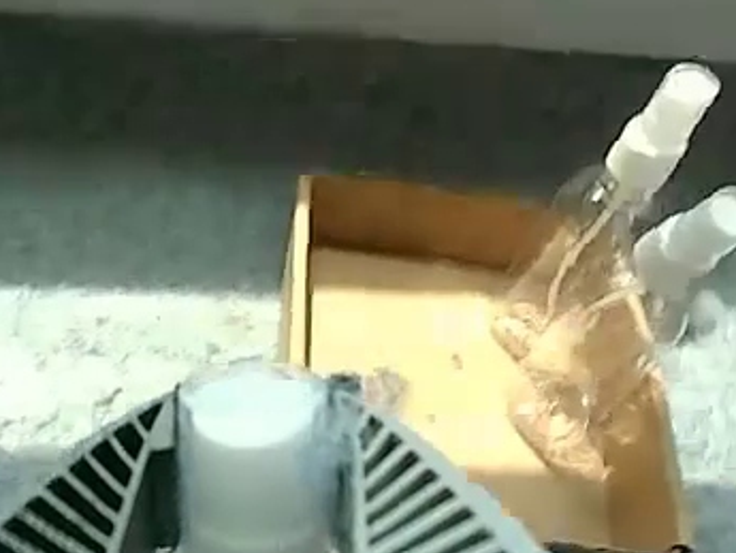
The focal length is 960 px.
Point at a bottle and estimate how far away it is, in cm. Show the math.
Location: (677, 255)
Endpoints: (651, 228), (710, 271)
Span in the image = √((710 − 651)² + (271 − 228)²) = 73 px
True span ≈ 2.3 cm
Distance = focal length × true span ÷ span in the image = 960 × 2.3 ÷ 73 = 30.2 cm
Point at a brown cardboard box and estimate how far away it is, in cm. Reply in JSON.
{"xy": [395, 265], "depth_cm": 45.8}
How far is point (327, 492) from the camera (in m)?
0.12
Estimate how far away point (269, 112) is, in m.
0.51
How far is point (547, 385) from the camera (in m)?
0.43
